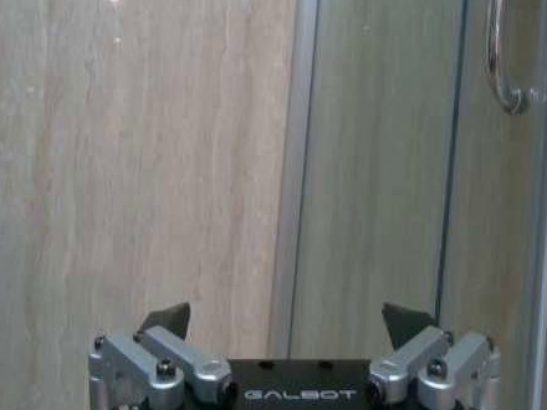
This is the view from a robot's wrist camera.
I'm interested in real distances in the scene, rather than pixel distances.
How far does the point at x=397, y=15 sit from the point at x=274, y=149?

0.311 meters

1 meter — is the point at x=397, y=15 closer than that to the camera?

Yes

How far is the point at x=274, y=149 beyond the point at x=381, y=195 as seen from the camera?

0.215 meters

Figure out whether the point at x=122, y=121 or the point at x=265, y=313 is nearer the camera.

The point at x=122, y=121

